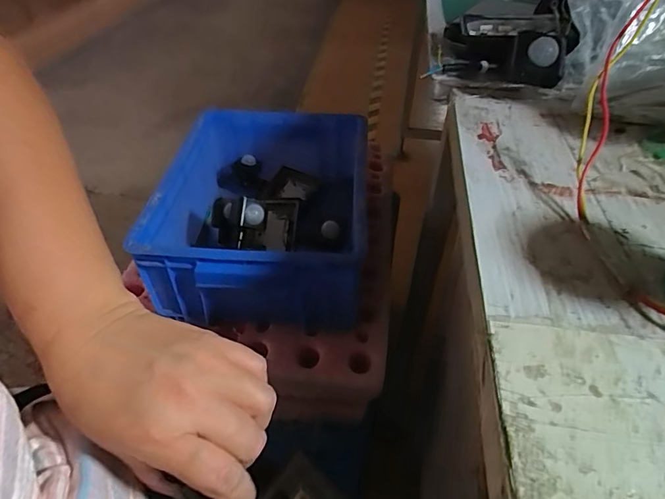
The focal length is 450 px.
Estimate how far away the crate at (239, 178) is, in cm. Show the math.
Endpoints: (125, 240), (368, 240)
Actual span ~ 33.9 cm
Apparent span = 368 - 125 = 243 px
Distance from the camera = focal length * actual span / apparent span = 450 * 33.9 / 243 = 62.8 cm
